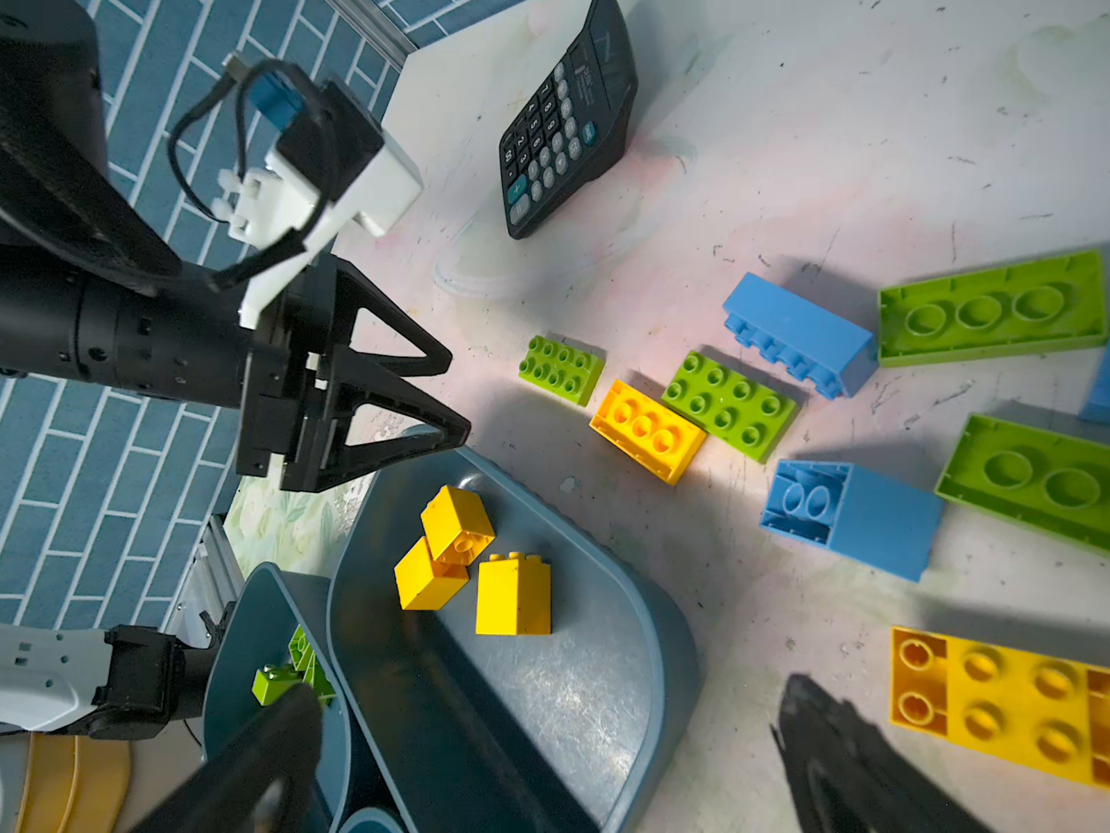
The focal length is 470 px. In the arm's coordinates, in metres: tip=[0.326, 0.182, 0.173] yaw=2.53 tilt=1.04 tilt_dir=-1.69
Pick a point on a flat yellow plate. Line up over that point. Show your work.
Flat yellow plate: pixel (1031, 710)
Spot straight below the gripper: (761, 669)
Gap right in the image ≈ 0.084 m
Gap up in the image ≈ -0.008 m
Image right, in the arm's axes = (cos(yaw), sin(yaw)) = (cos(2.53), sin(2.53)) = (-0.819, 0.574)
Image up, in the arm's axes = (-sin(yaw), cos(yaw)) = (-0.574, -0.819)
Move = gap right * image right + gap up * image up = 0.084 * (-0.819, 0.574) + (-0.008) * (-0.574, -0.819) = (-0.064, 0.055) m
New position = tip + move = (0.326, 0.182) + (-0.064, 0.055) = (0.262, 0.237) m
Length of the move = sqrt((-0.064)^2 + 0.055^2) = 0.084 m
Lined up before moving (within 0.02 m)? 0.084 >= 0.02, so no
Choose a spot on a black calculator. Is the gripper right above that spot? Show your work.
Black calculator: pixel (567, 122)
Spot straight below the gripper: (761, 669)
Gap right in the image ≈ -0.065 m
Gap up in the image ≈ 0.352 m
Image right, in the arm's axes = (cos(yaw), sin(yaw)) = (cos(2.53), sin(2.53)) = (-0.819, 0.574)
Image up, in the arm's axes = (-sin(yaw), cos(yaw)) = (-0.574, -0.819)
Move = gap right * image right + gap up * image up = -0.065 * (-0.819, 0.574) + 0.352 * (-0.574, -0.819) = (-0.149, -0.326) m
New position = tip + move = (0.326, 0.182) + (-0.149, -0.326) = (0.177, -0.144) m
Length of the move = sqrt((-0.149)^2 + (-0.326)^2) = 0.358 m
Lined up (within 0.02 m)? 0.358 >= 0.02, so no
